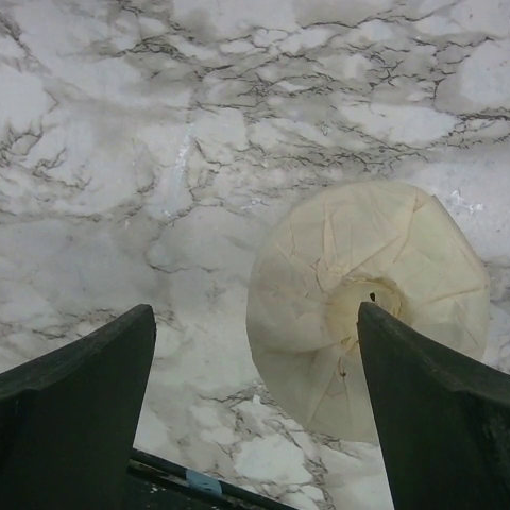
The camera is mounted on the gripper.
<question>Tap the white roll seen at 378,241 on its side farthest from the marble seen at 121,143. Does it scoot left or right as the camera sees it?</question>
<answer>Left.</answer>
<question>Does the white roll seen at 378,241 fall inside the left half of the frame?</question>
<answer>No.</answer>
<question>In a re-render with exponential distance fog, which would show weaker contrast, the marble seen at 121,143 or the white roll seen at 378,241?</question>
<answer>The marble.</answer>
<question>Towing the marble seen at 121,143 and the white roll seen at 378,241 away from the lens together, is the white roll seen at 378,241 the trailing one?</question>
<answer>Yes.</answer>
